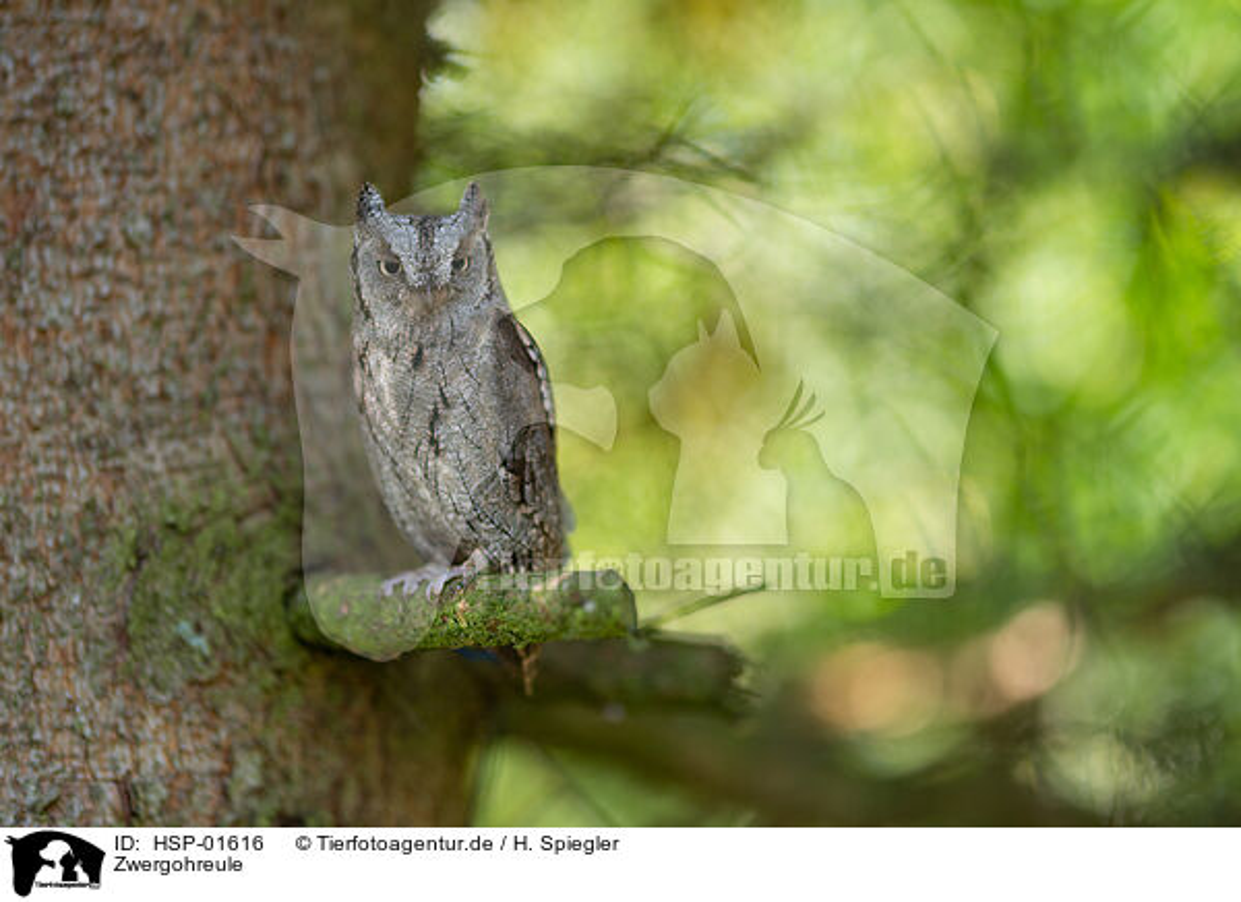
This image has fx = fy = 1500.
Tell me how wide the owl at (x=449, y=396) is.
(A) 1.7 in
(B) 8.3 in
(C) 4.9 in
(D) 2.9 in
(D) 2.9 in
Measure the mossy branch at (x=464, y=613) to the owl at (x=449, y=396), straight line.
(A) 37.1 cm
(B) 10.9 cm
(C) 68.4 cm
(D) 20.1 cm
(B) 10.9 cm
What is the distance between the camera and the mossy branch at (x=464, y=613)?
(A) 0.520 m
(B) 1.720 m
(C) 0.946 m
(A) 0.520 m
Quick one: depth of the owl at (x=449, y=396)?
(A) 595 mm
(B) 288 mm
(A) 595 mm
